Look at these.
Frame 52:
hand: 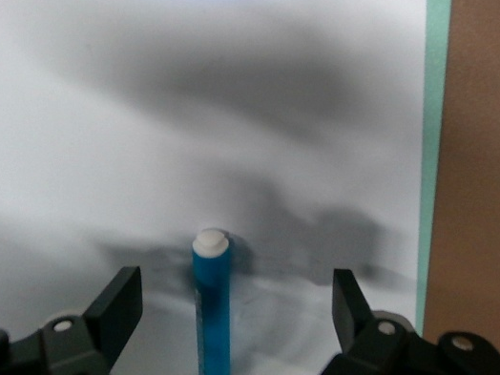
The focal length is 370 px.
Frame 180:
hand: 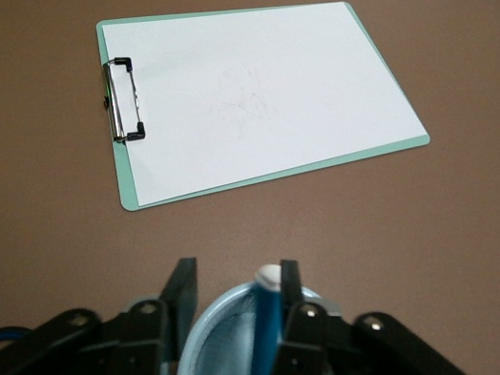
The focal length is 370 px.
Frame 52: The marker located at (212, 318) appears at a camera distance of 16.3 centimetres.
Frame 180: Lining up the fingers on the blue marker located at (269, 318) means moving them 1.3 centimetres to the right and 2.4 centimetres down.
